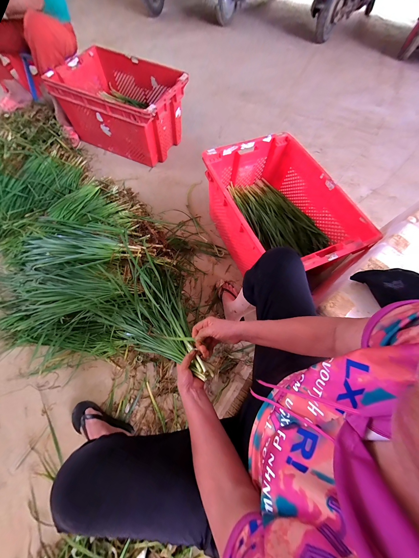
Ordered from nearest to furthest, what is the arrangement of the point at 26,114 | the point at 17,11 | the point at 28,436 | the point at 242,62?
1. the point at 28,436
2. the point at 17,11
3. the point at 26,114
4. the point at 242,62

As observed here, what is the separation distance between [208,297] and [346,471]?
74.1cm

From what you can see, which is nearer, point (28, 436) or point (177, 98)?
point (28, 436)

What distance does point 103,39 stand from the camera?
158.3 cm

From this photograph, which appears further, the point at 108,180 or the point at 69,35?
the point at 69,35

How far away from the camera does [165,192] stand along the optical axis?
1.15m

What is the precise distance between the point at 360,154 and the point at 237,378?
1.63 metres

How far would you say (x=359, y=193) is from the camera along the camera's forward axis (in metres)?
1.23

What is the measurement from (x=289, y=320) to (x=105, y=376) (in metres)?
0.71

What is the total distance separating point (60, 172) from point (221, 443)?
1.30 meters

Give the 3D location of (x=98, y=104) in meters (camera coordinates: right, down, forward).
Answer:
(-0.503, -0.796, 0.913)

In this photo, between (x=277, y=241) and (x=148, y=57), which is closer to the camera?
(x=277, y=241)

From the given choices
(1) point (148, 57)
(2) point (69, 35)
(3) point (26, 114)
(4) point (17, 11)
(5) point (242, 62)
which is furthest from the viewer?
(1) point (148, 57)

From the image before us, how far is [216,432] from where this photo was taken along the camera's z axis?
0.38 metres

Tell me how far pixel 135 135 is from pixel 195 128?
46.5 centimetres

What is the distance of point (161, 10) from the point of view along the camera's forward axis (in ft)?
5.06

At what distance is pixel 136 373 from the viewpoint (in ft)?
2.52

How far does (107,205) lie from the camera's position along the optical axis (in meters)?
0.86

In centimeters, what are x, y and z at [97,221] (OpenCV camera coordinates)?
(-46.2, -23.7, 82.5)

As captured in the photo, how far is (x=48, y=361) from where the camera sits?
29.61 inches

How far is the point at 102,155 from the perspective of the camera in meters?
1.16

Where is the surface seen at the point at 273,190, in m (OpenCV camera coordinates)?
(0.315, -0.438, 0.991)

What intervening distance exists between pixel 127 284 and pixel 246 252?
1.500 ft
